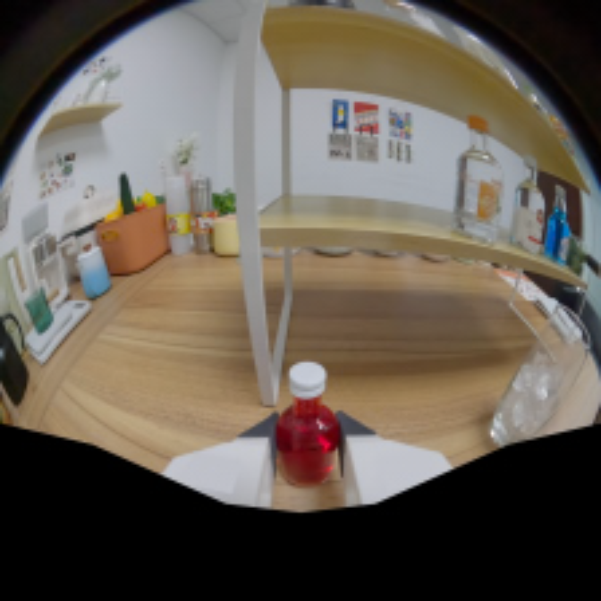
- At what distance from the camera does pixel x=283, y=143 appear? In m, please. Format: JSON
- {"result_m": 0.250}
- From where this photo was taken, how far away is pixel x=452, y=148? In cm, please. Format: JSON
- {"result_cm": 139.7}
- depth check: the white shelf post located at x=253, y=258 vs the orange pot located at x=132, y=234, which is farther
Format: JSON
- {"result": "orange pot"}
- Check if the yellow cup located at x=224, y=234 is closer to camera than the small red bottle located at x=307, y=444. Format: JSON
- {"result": false}
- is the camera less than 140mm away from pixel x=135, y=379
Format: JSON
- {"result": false}
